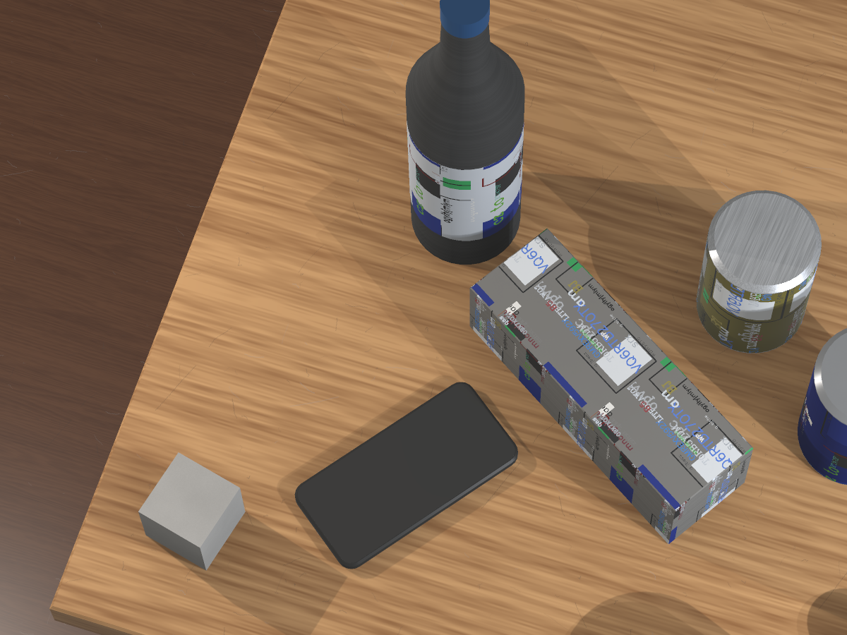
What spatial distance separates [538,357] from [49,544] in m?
0.810

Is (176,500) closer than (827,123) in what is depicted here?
Yes

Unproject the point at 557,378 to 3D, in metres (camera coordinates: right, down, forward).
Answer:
(0.087, 0.040, 1.885)

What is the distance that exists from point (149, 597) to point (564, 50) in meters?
0.492

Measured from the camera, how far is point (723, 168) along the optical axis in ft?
6.617

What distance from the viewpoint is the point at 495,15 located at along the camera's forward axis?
2.067 m

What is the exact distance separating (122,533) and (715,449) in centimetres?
39.6

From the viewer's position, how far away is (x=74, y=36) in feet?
9.081

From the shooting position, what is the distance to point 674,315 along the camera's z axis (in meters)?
1.974

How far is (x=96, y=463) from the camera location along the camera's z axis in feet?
8.522

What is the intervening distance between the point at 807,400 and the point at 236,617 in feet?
1.310

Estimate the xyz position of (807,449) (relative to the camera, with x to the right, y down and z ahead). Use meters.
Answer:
(0.255, 0.088, 1.913)

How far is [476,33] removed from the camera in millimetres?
1736

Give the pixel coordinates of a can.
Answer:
[757, 271]

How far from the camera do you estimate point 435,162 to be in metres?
1.856

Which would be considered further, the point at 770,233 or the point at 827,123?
the point at 827,123

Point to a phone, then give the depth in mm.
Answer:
[406,475], 1923 mm

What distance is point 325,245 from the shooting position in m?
1.998
